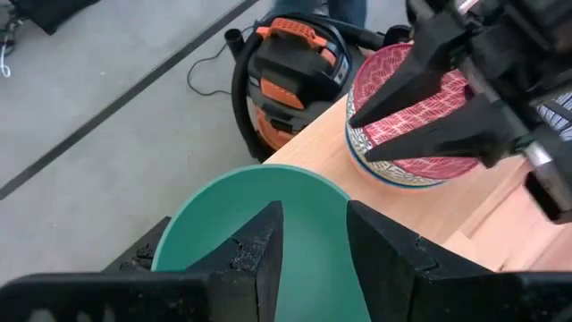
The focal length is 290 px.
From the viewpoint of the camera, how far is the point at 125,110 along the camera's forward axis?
1.610m

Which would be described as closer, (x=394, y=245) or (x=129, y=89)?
(x=394, y=245)

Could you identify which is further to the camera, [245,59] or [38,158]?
[38,158]

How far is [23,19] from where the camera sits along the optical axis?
76.18 inches

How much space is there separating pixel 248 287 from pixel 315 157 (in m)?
0.293

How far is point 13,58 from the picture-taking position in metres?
1.874

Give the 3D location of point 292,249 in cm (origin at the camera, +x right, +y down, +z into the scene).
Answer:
(0.4, 7.1, 24.0)

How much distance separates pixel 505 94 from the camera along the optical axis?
16.6 centimetres

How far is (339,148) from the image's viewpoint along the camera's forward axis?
0.341 metres

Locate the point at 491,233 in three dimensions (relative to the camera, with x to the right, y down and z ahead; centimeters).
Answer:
(30.1, 10.3, 42.5)

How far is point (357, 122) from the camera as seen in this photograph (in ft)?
0.681

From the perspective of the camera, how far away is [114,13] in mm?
1911

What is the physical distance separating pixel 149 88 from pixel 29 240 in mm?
960

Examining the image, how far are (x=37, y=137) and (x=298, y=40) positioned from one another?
5.302 ft

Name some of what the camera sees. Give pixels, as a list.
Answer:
- pink-red patterned bowl (413, 121)

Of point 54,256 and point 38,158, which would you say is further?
point 38,158

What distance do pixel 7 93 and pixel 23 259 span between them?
108.7 centimetres

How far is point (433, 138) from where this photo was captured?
17.5 centimetres
